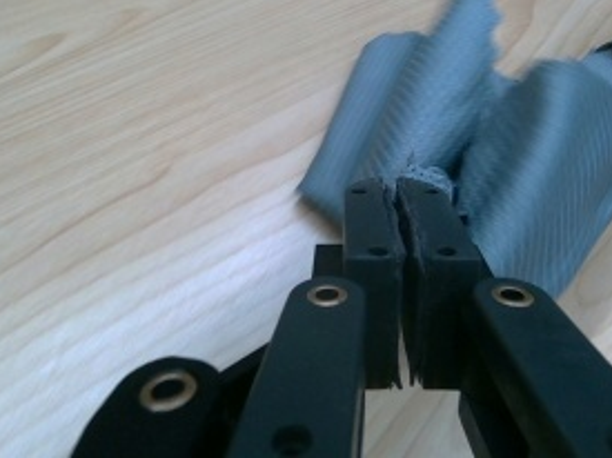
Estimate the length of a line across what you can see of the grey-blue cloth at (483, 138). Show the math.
Real size ≈ 11.8 cm
Endpoints: (363, 49), (603, 226)
Size in the image = sqrt((603 - 363)^2 + (226 - 49)^2) = 298 px
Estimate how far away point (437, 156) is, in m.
0.164
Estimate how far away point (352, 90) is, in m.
0.199
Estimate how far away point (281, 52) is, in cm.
22.3
